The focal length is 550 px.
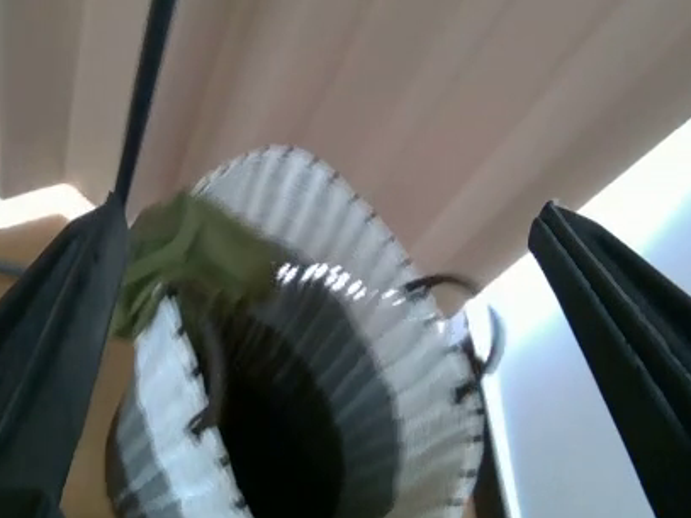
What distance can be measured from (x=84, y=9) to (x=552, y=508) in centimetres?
114.2

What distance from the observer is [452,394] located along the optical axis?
2.192 feet

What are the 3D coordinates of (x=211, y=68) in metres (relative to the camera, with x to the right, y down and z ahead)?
(-0.232, -0.328, 0.920)

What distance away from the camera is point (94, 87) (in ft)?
2.988

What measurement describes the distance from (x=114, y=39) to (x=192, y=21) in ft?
0.434

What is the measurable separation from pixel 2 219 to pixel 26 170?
11.0 cm

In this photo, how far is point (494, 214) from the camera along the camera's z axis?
1220mm

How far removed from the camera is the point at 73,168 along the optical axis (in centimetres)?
105.2

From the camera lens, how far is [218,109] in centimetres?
99.5

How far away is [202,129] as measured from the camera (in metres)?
1.029

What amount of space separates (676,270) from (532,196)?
337 millimetres

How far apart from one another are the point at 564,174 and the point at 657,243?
0.851ft

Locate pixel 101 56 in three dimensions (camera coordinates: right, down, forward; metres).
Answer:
(-0.405, -0.335, 0.864)

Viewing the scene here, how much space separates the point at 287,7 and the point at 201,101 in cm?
23.4

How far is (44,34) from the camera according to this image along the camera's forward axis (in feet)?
2.723

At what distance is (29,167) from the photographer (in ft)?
3.342

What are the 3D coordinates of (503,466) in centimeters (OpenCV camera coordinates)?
(30.6, 40.6, 111.0)

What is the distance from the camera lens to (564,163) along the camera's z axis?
3.704 ft
